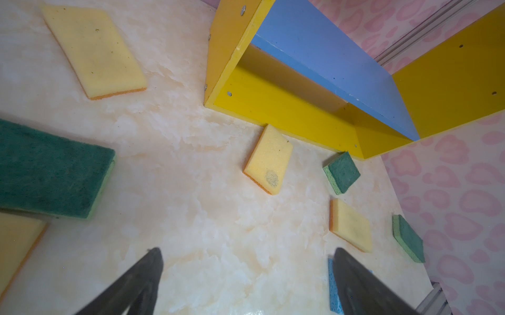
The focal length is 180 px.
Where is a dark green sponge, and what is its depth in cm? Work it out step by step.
Position in the image: (55, 171)
Endpoints: (38, 212), (58, 136)
Size in the image = sqrt((58 - 38)**2 + (212 - 136)**2) = 79 px
True size ~ 6.9 cm
Distance = focal length * true size / size in the image = 180 * 6.9 / 79 = 15.7 cm
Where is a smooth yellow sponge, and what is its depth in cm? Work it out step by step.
Position in the image: (102, 60)
Endpoints: (69, 60), (119, 33)
Size in the image = sqrt((119 - 69)**2 + (60 - 33)**2) = 57 px
True size ~ 7.4 cm
Distance = focal length * true size / size in the image = 180 * 7.4 / 57 = 23.4 cm
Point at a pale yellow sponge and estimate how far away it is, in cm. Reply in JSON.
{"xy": [269, 160], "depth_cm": 31.6}
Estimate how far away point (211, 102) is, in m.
0.300
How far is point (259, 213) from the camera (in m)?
0.293
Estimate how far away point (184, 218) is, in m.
0.231
